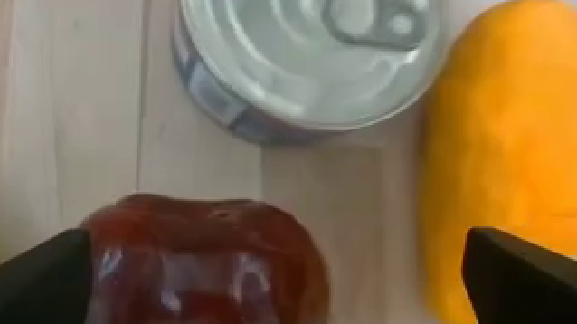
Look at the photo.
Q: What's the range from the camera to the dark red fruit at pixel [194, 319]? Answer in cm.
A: 11.5 centimeters
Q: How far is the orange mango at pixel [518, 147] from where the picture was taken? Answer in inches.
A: 7.4 inches
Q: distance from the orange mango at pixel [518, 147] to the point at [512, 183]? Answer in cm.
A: 1.1 centimeters
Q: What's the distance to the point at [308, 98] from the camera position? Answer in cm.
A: 17.1 centimeters
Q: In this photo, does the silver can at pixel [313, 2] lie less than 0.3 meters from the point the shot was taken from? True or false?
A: True
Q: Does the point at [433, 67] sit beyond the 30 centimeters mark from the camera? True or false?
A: False
